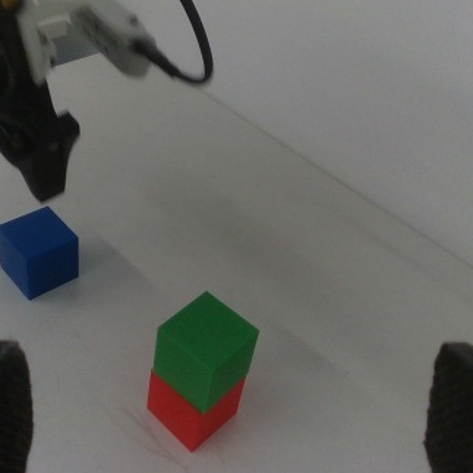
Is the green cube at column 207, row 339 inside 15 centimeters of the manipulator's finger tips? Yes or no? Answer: no
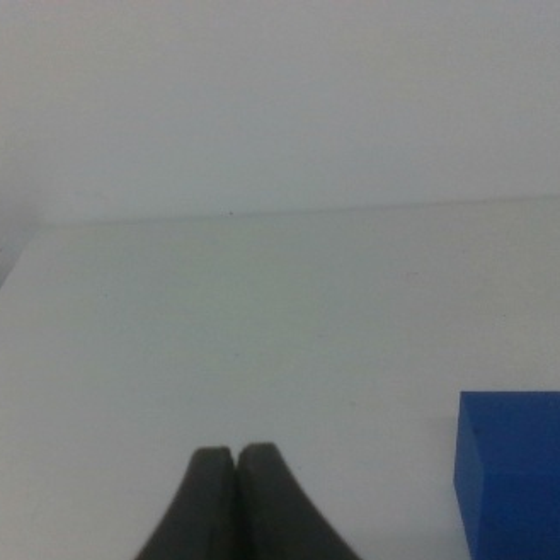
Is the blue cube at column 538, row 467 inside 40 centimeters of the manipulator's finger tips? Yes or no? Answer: yes
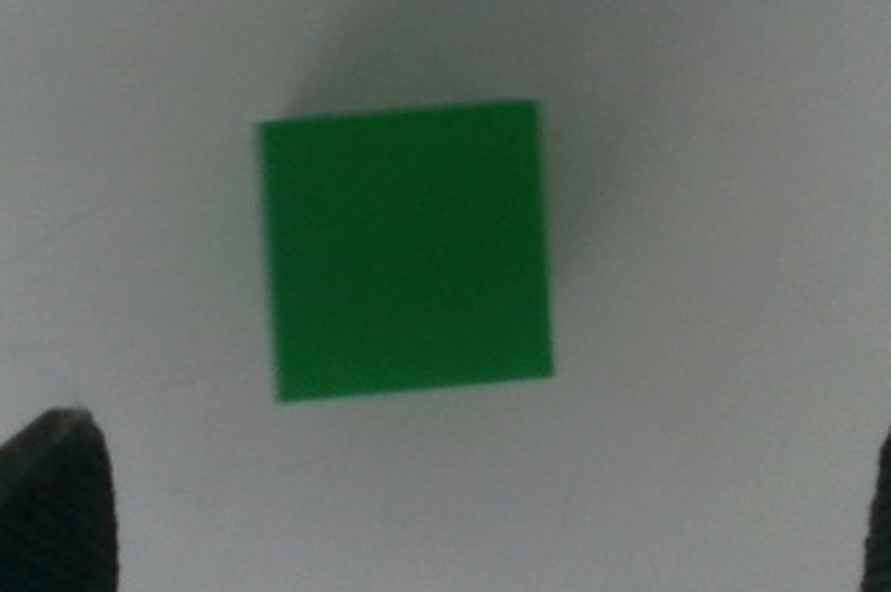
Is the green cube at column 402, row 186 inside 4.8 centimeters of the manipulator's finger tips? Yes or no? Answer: no
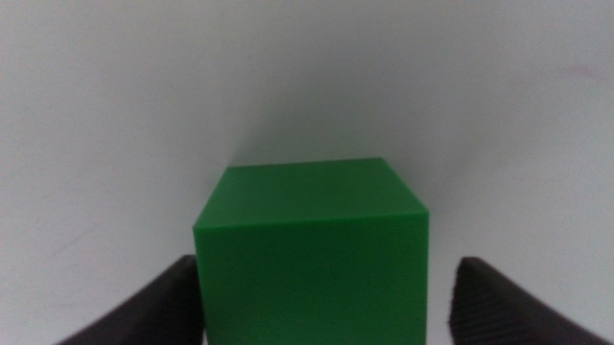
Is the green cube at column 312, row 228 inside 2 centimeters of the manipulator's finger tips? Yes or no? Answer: no
